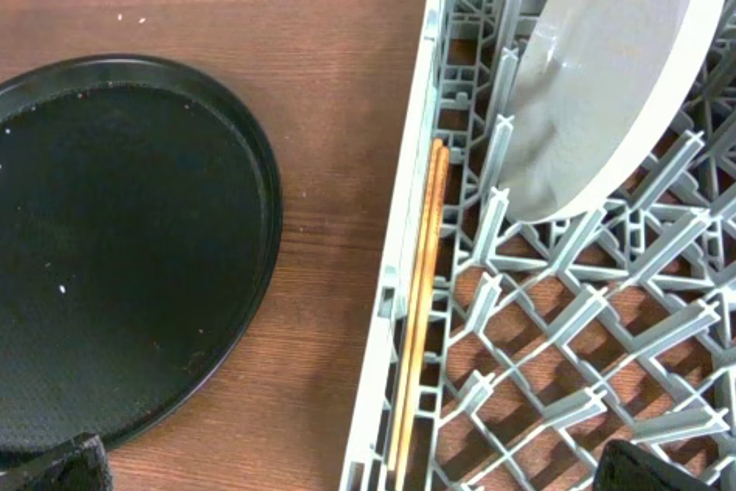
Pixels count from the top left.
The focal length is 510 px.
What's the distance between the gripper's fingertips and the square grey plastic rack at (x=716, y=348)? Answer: Roughly 32.2 centimetres.
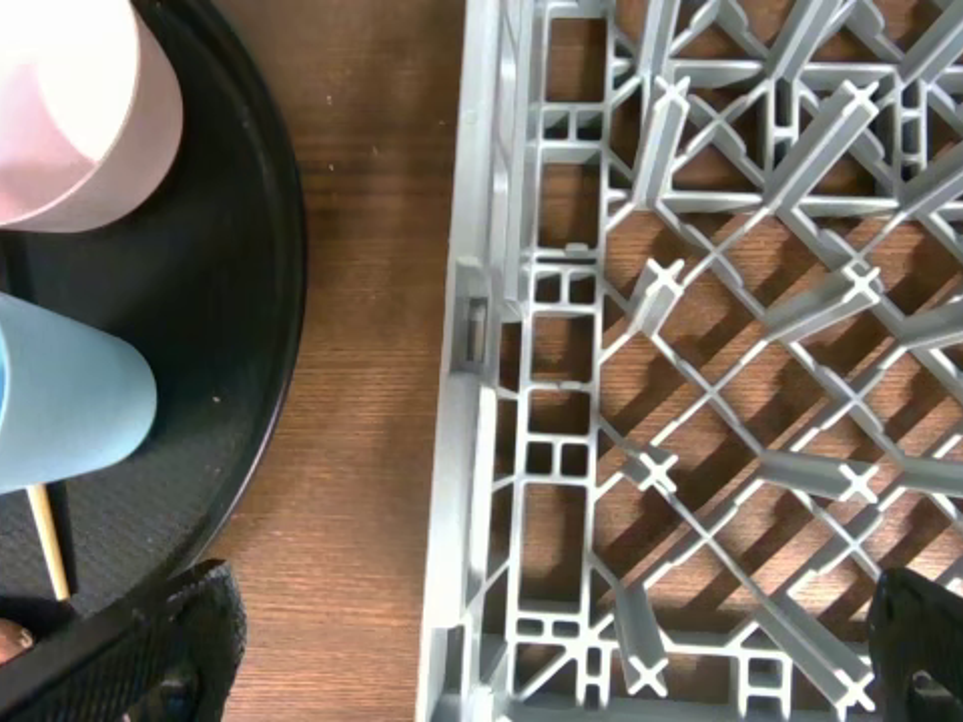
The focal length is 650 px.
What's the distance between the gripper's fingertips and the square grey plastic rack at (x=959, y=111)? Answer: Roughly 26.8 centimetres.
